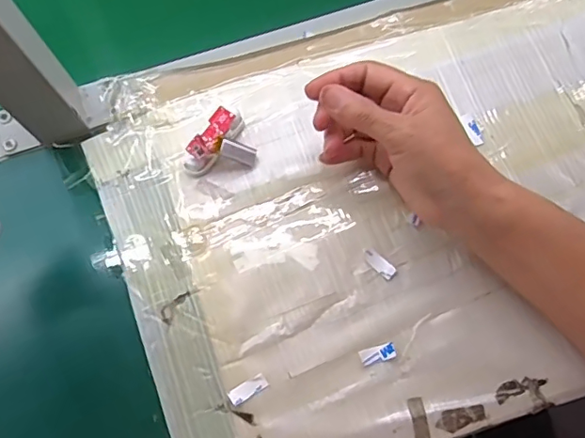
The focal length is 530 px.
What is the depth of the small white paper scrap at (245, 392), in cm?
35.5
